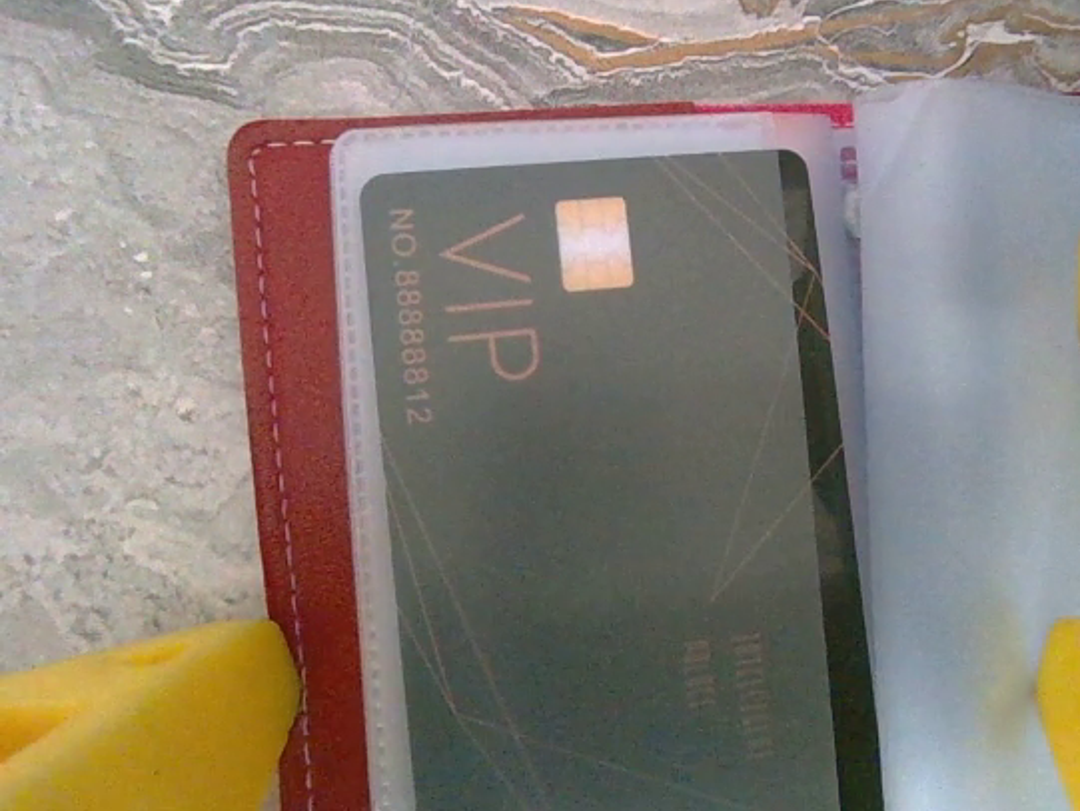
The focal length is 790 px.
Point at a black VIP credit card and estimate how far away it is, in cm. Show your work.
Position in the image: (627, 592)
Opposite edges: (390, 531), (847, 488)
Size in pixels = sqrt((847 - 390)^2 + (531 - 488)^2) = 459 px
Physical size: about 5.4 cm
Distance from the camera = focal length * physical size / size in pixels = 790 * 5.4 / 459 = 9.3 cm
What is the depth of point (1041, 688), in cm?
9.3
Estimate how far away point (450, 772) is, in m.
0.087
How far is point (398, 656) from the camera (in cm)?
8.8
